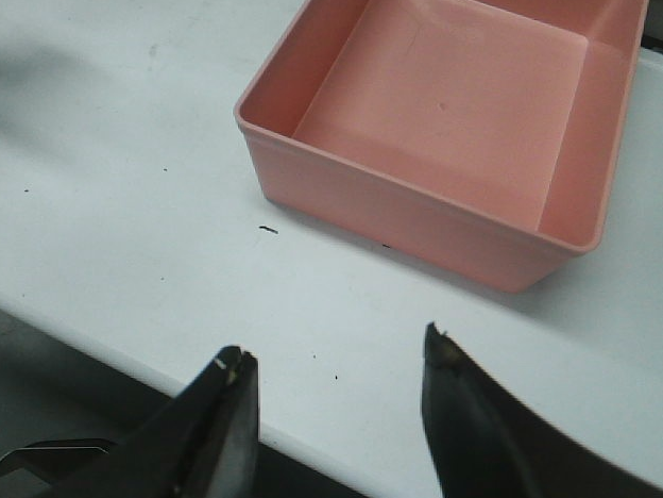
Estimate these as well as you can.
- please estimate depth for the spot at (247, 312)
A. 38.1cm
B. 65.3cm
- A
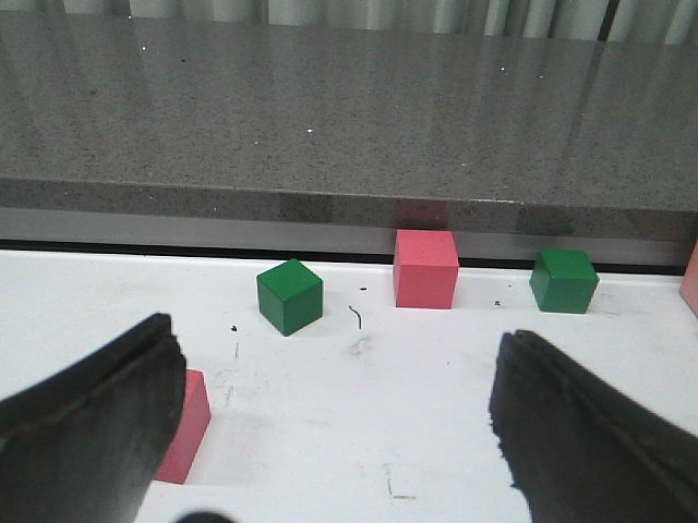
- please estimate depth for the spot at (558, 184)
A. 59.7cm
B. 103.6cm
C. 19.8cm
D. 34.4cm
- A
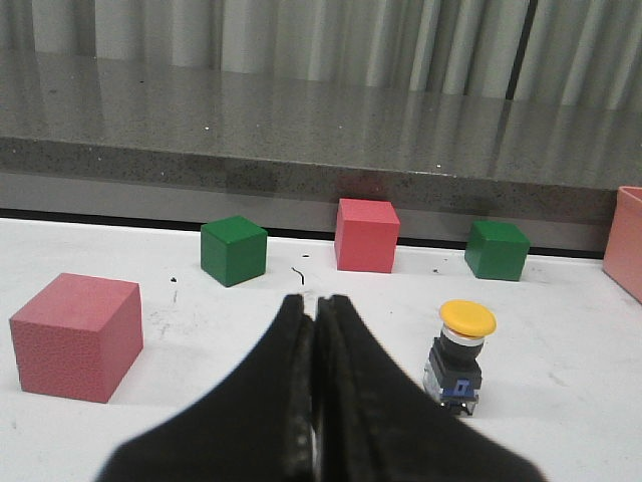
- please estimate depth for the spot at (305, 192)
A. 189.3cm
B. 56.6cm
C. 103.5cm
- B
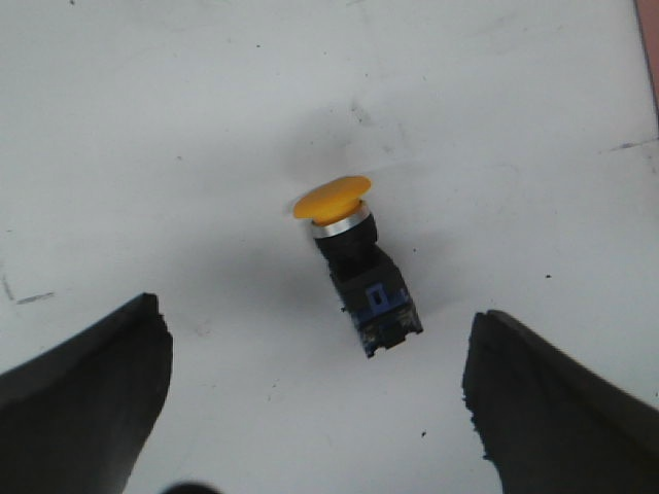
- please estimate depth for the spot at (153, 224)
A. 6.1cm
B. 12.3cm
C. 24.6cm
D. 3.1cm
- C
